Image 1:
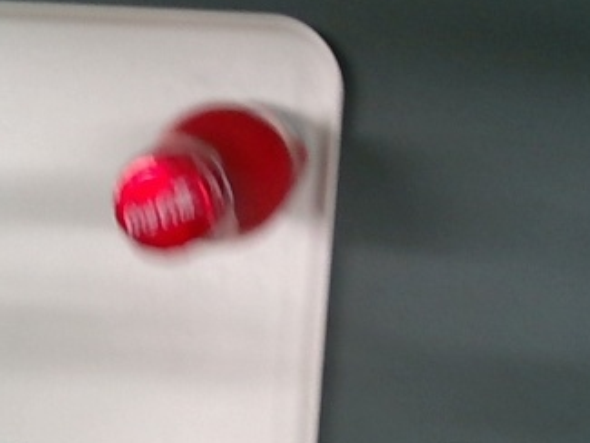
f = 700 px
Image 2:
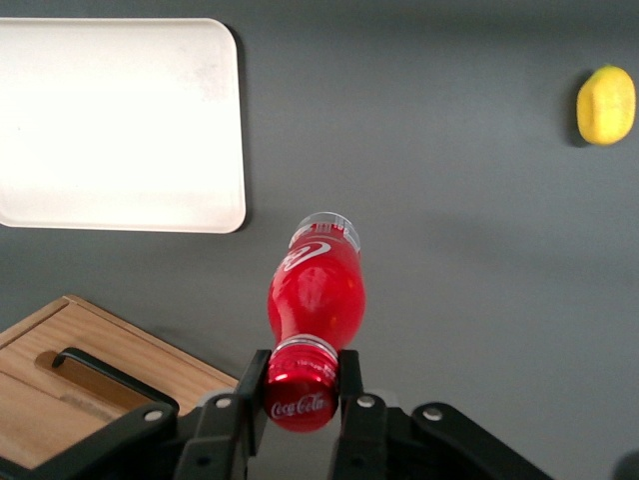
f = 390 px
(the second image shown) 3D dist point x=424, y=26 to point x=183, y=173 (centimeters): 35
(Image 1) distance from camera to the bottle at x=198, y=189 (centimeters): 19
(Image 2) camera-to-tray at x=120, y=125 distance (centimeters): 50
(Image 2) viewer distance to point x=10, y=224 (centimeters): 56
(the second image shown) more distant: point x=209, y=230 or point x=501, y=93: point x=209, y=230
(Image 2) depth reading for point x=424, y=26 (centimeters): 45
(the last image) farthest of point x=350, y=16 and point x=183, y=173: point x=183, y=173
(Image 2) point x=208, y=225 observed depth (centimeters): 54
